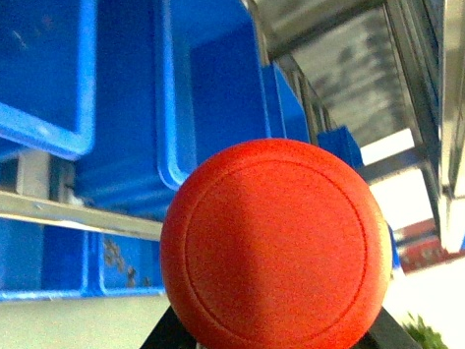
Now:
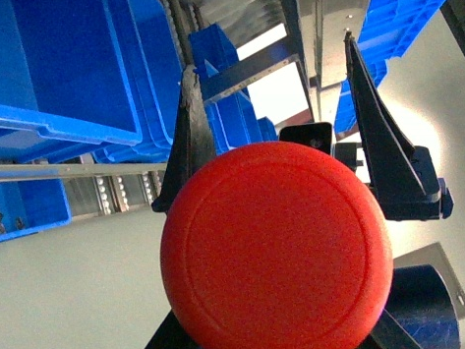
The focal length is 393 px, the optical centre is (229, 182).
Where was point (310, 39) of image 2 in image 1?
[448, 148]
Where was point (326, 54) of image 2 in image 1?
[464, 164]
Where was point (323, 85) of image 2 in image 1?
[457, 194]
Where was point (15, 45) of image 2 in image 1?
[189, 133]
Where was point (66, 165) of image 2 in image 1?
hidden
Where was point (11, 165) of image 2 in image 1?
hidden
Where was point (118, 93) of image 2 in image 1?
hidden
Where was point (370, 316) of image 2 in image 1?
on the gripper
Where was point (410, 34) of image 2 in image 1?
out of view
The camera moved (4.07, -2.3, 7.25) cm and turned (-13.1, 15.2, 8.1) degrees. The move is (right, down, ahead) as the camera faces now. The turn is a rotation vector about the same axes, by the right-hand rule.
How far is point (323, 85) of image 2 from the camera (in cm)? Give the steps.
Same point in image 1: (457, 194)
Lens distortion: small
Without the rotation = (457, 194) rotated by (13.1, -15.2, -8.1) degrees = (331, 83)
Shift in x = 331 - 323 = 8 px, too small to triangulate
Estimated depth ≈ 92.6 cm
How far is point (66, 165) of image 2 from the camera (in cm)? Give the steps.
Same point in image 1: hidden, so can't triangulate
Estimated depth ≈ 62.5 cm
